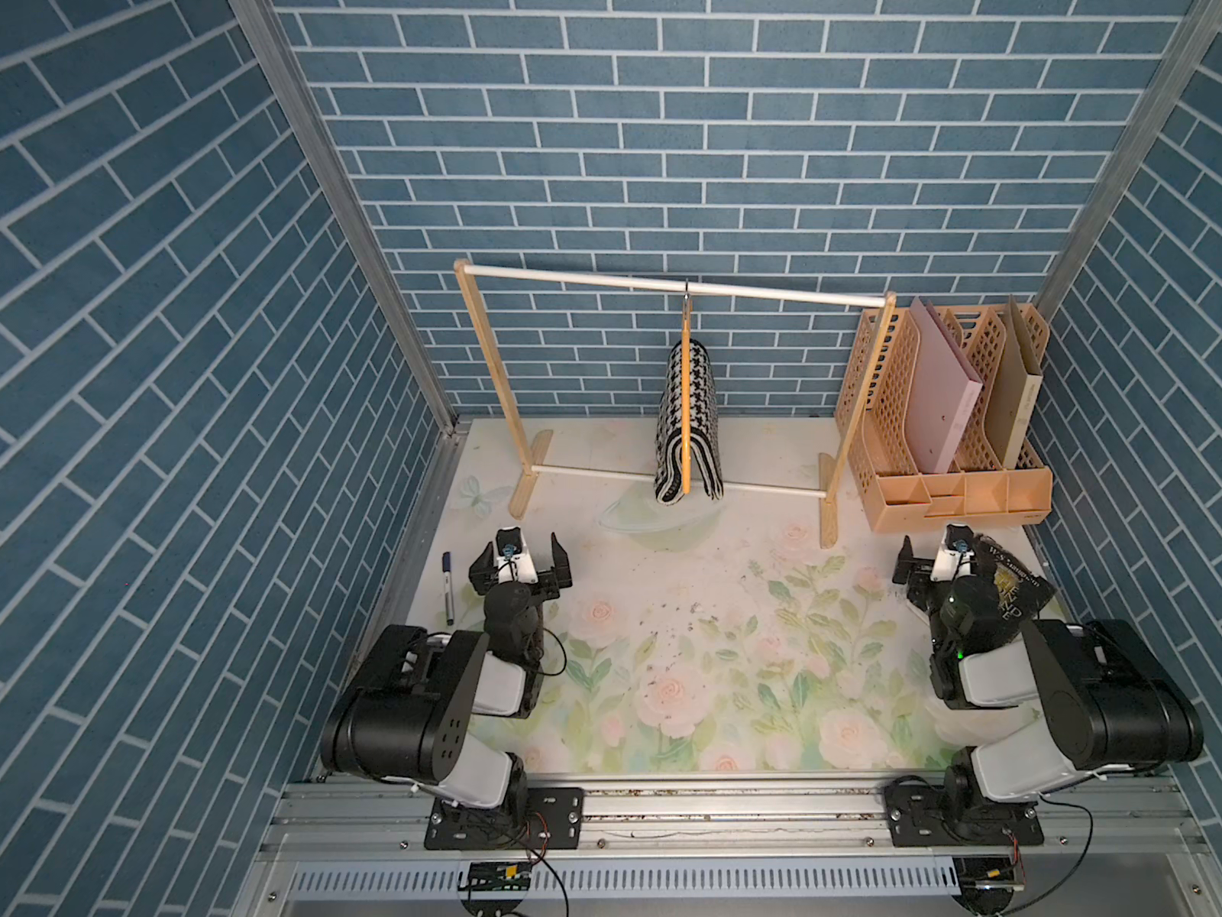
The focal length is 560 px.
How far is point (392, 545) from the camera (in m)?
1.064
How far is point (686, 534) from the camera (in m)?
1.050
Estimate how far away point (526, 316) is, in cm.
106.5
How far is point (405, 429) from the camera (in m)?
1.108
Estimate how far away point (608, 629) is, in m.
0.927
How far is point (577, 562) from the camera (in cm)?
101.3
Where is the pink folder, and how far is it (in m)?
(945, 387), 0.890 m
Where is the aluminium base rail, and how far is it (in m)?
(1130, 846), 0.764 m
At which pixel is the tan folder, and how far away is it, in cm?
(1019, 377), 90.1 cm
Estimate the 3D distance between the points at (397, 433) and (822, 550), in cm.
83.4
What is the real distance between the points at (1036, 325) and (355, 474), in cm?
123.2
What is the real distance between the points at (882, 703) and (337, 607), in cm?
86.6
